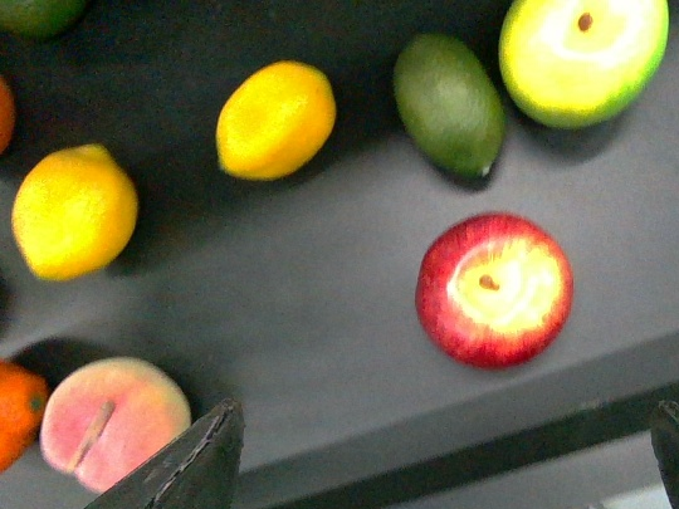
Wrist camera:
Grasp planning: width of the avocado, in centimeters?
5.5cm
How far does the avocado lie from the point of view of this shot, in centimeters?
27.3cm
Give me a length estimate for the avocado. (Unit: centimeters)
8.7cm
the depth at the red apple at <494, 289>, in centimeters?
25.2cm
